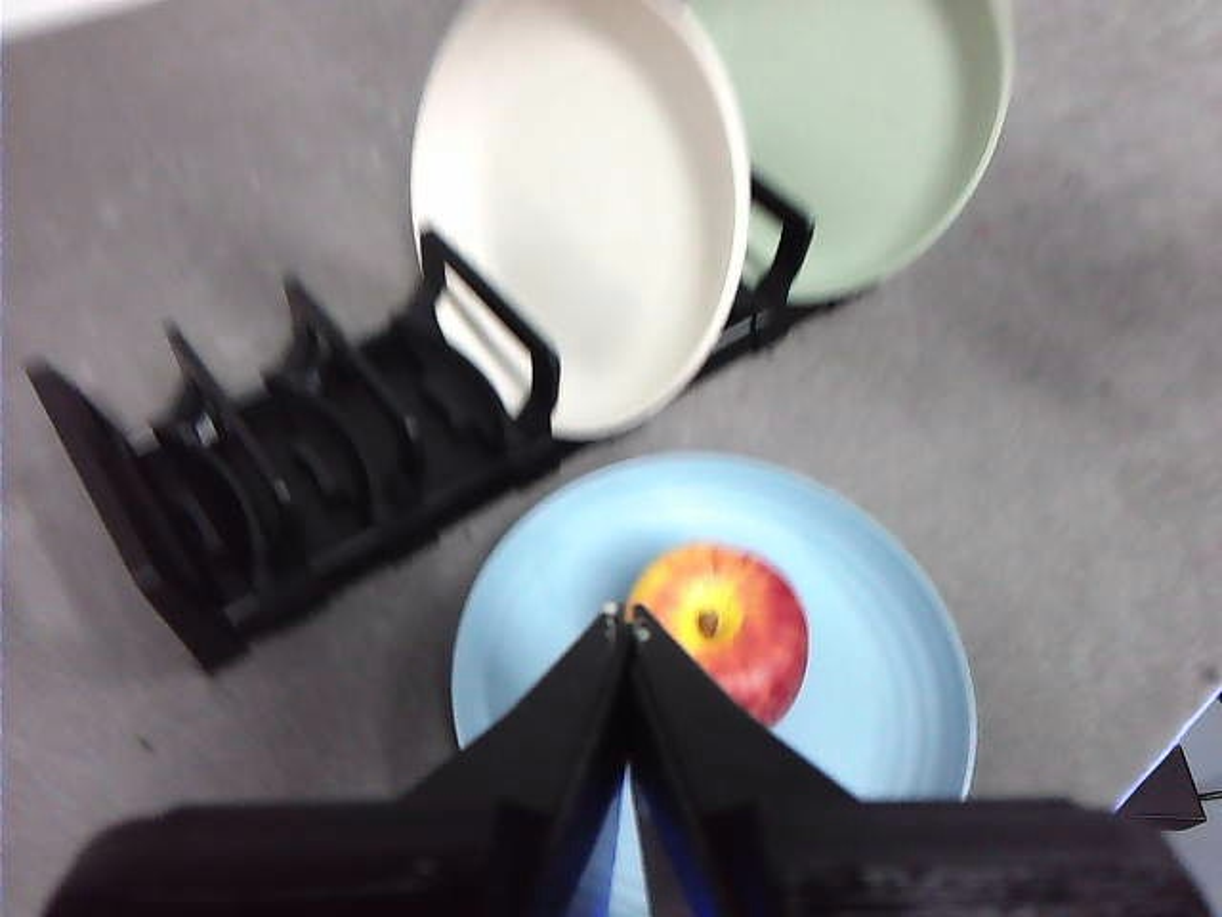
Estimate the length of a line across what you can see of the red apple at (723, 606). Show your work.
Physical span ≈ 6.4 cm
Edge pixels: (664, 554), (803, 677)
Span in pixels = √((803 − 664)² + (677 − 554)²) = 186 px
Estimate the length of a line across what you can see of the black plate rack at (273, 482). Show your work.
Physical span ≈ 17.6 cm
Edge pixels: (108, 526), (516, 313)
Span in pixels = √((516 − 108)² + (526 − 313)²) = 460 px
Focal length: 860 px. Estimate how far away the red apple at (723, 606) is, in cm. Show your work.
Depth = focal length × physical span / span in pixels = 860 × 6.4 / 186 = 29.6 cm
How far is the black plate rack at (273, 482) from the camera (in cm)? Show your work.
Depth = focal length × physical span / span in pixels = 860 × 17.6 / 460 = 32.9 cm
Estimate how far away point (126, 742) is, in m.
0.34
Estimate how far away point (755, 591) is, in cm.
30.4
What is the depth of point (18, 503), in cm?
39.2
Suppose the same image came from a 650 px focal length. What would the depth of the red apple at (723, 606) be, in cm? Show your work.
Depth = focal length × physical span / span in pixels = 650 × 6.4 / 186 = 22.4 cm
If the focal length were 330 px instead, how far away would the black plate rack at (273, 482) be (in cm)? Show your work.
Depth = focal length × physical span / span in pixels = 330 × 17.6 / 460 = 12.6 cm
